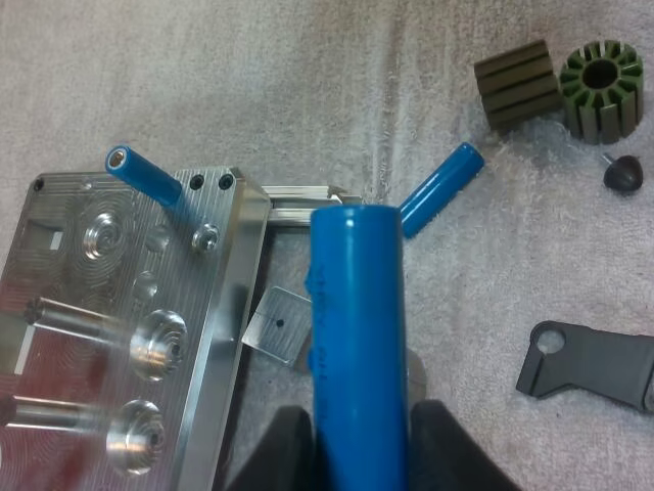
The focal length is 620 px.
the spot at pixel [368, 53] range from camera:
43.4 centimetres
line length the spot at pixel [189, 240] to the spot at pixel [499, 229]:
18.3 centimetres
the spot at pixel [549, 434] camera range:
31.4 centimetres
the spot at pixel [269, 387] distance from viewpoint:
38.8 centimetres
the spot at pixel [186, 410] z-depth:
34.2 centimetres
